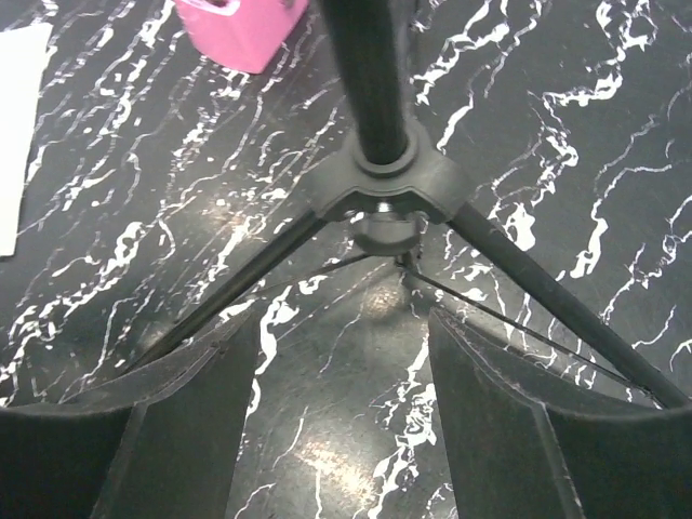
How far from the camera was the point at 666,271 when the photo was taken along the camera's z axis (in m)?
0.305

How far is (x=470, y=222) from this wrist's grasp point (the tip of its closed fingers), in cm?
7.1

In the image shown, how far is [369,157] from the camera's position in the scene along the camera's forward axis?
0.529 feet

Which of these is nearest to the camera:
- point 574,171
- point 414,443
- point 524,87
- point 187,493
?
point 187,493

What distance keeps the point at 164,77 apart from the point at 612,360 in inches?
18.61

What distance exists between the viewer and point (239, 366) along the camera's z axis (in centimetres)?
12.2

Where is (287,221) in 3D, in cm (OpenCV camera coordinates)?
(-5.2, -3.8, 37.4)

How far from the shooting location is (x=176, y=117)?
0.429 meters

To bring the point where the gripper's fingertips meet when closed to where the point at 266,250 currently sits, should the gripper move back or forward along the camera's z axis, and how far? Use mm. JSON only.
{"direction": "forward", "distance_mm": 69}

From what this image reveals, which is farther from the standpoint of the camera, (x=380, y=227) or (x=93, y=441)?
(x=380, y=227)

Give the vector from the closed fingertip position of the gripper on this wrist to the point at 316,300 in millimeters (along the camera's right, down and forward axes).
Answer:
(-23, 10, 200)

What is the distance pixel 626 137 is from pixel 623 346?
0.708ft

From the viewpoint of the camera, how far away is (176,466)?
7.8 centimetres

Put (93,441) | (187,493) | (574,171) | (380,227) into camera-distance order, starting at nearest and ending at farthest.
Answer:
1. (93,441)
2. (187,493)
3. (380,227)
4. (574,171)

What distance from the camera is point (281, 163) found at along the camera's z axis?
390mm

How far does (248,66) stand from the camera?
0.418 meters

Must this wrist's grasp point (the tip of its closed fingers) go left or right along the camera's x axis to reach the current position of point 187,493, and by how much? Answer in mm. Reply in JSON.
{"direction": "left", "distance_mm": 30}

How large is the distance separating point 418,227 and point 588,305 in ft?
0.692

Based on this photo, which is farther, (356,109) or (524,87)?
(524,87)

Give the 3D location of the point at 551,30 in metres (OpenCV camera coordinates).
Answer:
(0.184, -0.209, 0.376)

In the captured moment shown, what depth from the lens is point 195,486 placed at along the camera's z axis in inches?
3.43

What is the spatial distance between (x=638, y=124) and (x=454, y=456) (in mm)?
346

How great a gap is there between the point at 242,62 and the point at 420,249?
25.6 centimetres

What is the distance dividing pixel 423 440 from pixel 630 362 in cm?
15.3

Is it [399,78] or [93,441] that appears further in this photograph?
[399,78]

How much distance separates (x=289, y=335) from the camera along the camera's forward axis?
0.345m

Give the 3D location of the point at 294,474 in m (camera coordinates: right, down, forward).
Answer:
(-0.039, 0.157, 0.315)
